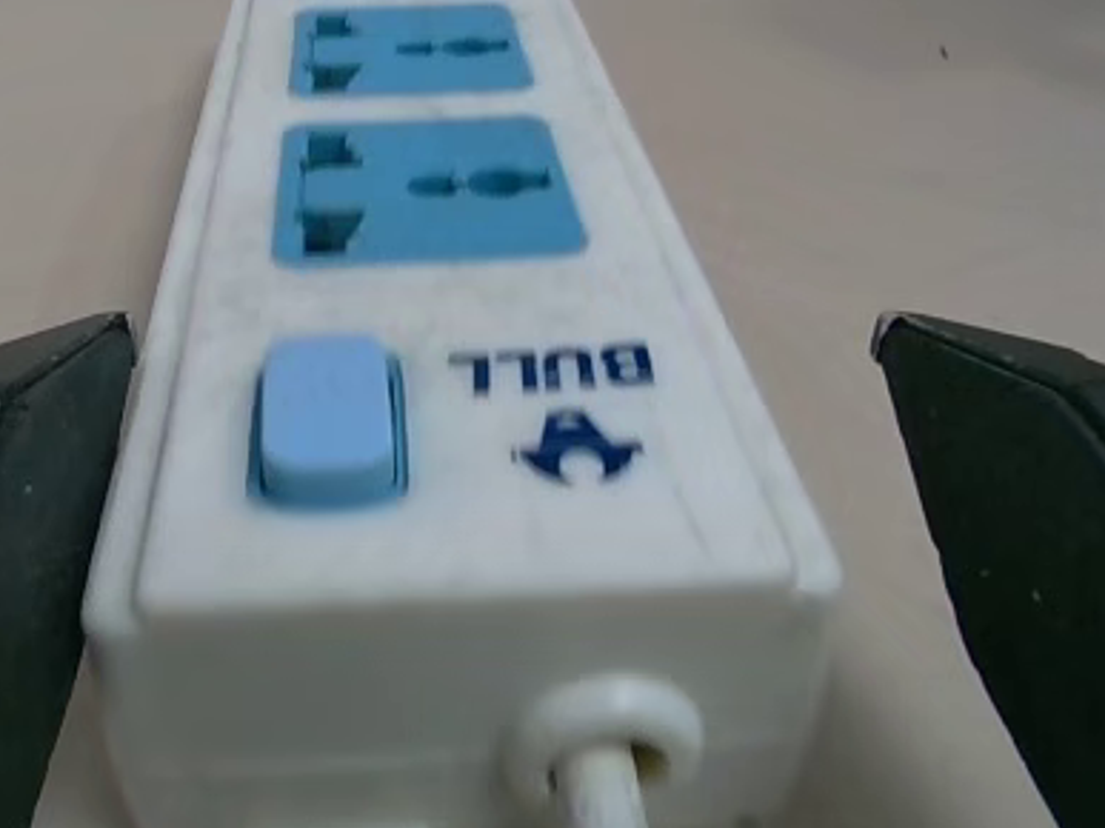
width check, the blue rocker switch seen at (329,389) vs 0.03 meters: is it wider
no

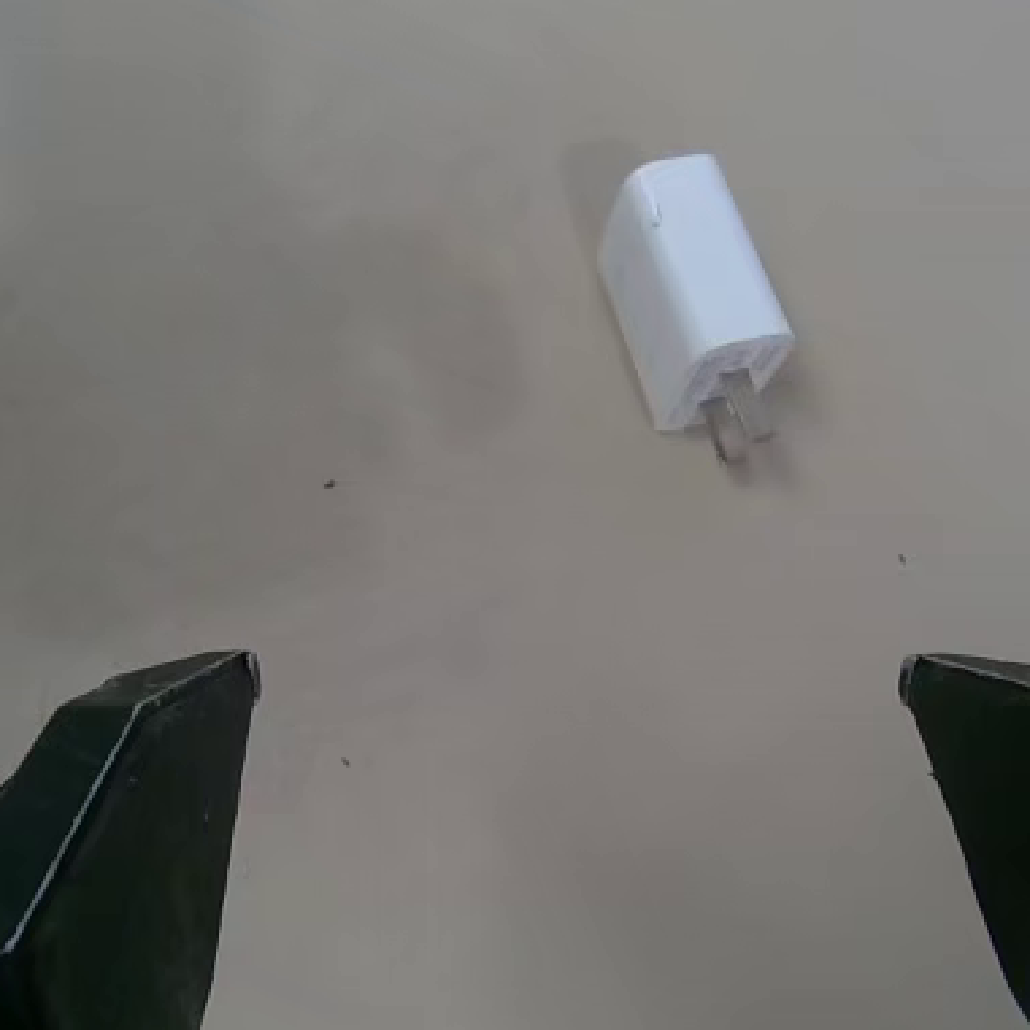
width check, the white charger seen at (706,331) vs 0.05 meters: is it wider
no

